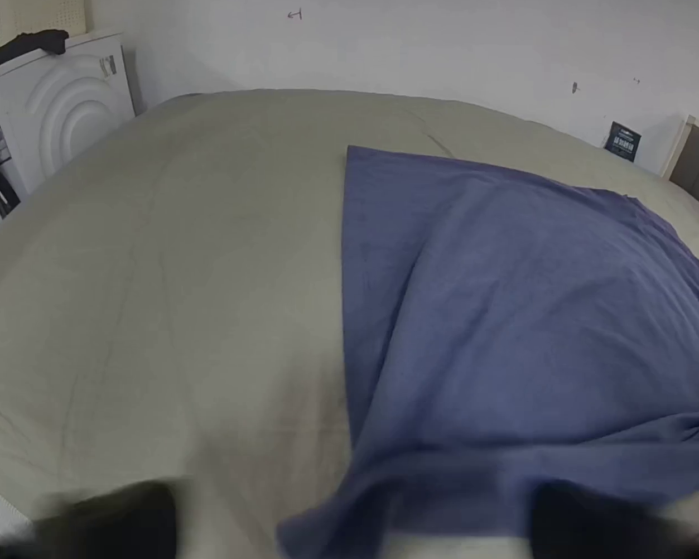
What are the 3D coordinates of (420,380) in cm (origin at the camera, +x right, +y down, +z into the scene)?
(4.3, 6.0, 18.1)

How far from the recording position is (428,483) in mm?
127

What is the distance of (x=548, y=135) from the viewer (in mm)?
768

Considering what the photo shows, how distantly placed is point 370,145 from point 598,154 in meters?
0.804

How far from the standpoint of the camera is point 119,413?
6.30 inches

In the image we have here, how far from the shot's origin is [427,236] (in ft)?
0.956

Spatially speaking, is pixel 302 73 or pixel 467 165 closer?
pixel 467 165

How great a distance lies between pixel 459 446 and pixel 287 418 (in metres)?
0.101

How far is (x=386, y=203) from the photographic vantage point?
1.105 ft

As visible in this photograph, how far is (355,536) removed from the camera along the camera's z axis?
0.359 feet

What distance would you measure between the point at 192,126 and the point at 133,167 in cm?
19.5

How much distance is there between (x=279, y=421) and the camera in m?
0.168

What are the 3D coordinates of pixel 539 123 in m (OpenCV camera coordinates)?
(0.690, -0.613, 0.971)

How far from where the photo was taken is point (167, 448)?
5.84 inches

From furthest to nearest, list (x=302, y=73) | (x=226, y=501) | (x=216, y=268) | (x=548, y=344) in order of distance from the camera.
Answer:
(x=302, y=73)
(x=216, y=268)
(x=548, y=344)
(x=226, y=501)

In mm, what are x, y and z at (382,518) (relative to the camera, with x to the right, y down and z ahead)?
(15, 107, 115)

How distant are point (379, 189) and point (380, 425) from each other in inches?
10.70

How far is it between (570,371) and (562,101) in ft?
3.905

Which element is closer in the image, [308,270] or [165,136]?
[308,270]

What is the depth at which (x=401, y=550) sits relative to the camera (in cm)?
11.1

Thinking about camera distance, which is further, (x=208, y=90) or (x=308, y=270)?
(x=208, y=90)

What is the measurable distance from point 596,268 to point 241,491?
1.238ft

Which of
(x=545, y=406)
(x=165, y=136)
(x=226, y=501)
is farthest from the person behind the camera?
(x=165, y=136)
